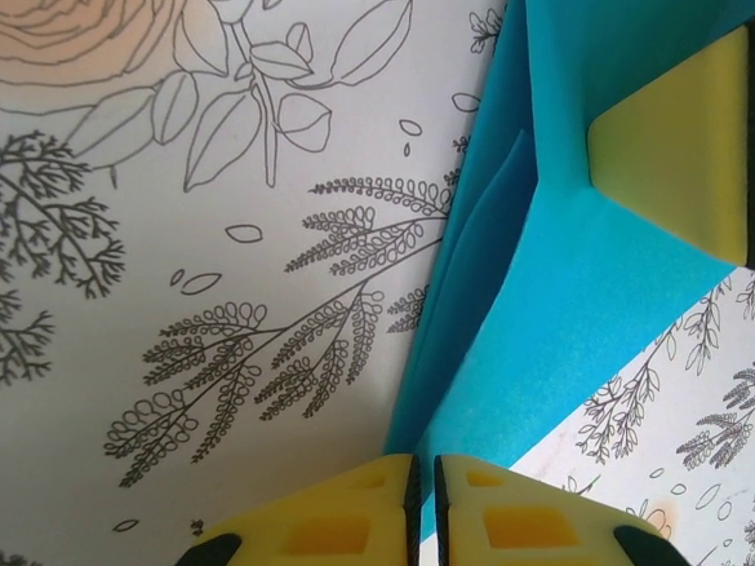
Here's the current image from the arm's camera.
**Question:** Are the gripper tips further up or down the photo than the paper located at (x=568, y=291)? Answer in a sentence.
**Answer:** The gripper tips are further down in the photo.

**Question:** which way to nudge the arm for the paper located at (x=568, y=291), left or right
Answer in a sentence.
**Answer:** Aligning the TCP with the paper located at (x=568, y=291) requires a shift to the right.

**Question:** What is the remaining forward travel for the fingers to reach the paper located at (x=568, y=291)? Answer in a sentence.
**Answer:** In the pointing direction, the distance still to close between the jaws and the paper located at (x=568, y=291) is 3.0 centimeters.

